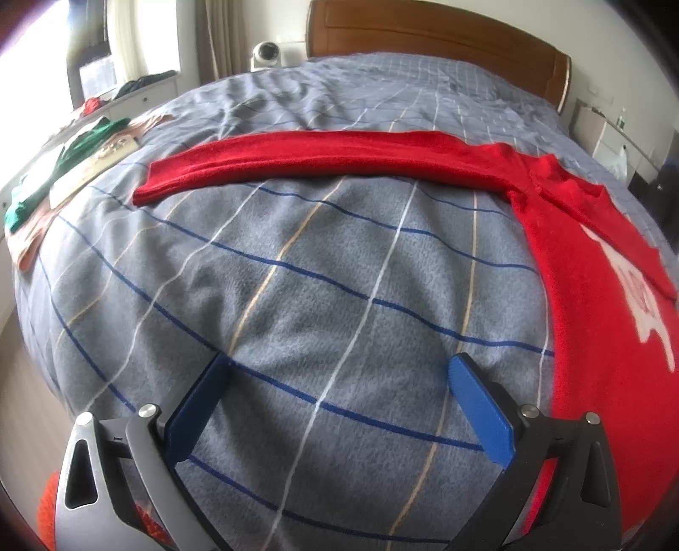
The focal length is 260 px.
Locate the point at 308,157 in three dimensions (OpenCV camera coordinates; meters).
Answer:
(-0.021, -0.091, 0.177)

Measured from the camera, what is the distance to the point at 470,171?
0.183 meters

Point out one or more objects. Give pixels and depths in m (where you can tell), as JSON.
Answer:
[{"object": "grey checked bedspread", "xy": [322, 271], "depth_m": 0.124}, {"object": "wooden headboard", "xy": [432, 39]}, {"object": "red sweater", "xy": [585, 271]}]

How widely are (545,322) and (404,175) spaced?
140 millimetres

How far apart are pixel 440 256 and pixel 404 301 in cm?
3.7

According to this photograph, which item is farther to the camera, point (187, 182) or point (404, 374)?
point (187, 182)

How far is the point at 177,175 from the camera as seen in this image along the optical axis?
18.0 cm

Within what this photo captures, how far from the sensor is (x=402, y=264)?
0.128 m

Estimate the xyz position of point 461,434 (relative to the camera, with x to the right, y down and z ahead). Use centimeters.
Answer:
(4.8, 6.0, 8.1)

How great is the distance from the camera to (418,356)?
0.328 feet

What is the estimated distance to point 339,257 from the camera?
5.12 inches

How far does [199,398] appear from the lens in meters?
0.072

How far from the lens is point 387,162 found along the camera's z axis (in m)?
0.180

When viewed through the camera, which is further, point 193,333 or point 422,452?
point 193,333

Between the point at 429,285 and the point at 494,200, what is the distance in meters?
0.123

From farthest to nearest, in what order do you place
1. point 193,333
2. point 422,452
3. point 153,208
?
point 153,208 > point 193,333 > point 422,452

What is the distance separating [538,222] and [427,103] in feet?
1.422

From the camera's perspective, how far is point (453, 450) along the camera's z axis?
77 millimetres
